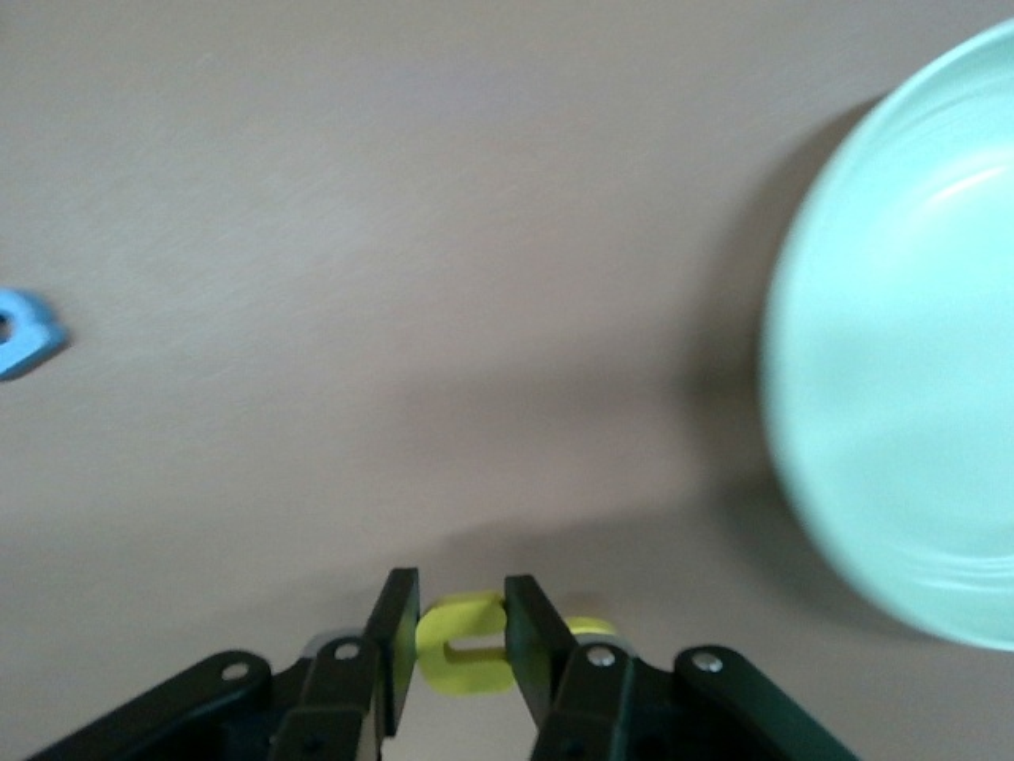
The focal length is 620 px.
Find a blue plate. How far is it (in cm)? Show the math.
Location: (889, 347)
Opposite edges: (887, 97), (887, 609)
Apparent size = 609 − 97 = 512 px
True size ≈ 15.5 cm
Depth = focal length × true size / apparent size = 620 × 15.5 / 512 = 18.8 cm
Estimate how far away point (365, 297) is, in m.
0.200
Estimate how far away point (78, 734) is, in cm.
9.5
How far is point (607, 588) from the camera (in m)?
0.215
